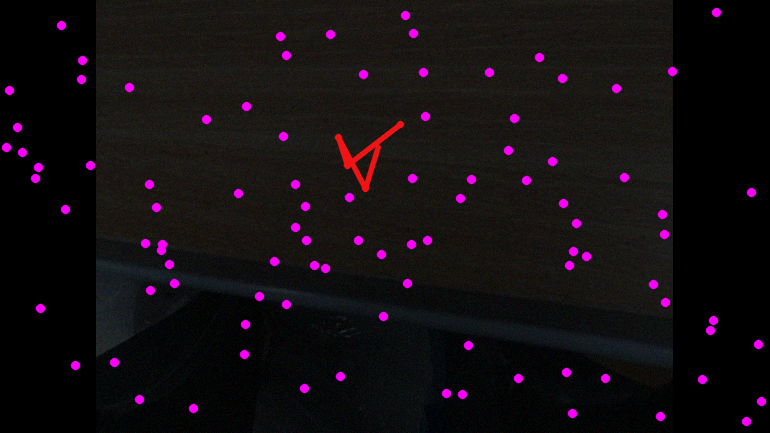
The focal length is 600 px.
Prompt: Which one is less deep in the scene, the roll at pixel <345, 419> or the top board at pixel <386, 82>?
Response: the top board

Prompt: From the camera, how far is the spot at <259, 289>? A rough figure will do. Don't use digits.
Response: nine centimetres

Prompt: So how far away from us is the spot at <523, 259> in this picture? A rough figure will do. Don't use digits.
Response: eight centimetres

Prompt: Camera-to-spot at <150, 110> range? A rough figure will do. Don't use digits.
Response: ten centimetres

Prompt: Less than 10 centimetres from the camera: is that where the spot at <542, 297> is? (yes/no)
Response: yes

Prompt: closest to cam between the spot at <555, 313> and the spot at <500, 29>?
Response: the spot at <555, 313>

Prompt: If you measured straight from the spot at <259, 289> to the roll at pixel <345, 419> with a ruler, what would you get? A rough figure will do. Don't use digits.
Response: five centimetres

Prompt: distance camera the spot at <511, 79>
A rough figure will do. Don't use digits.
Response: nine centimetres

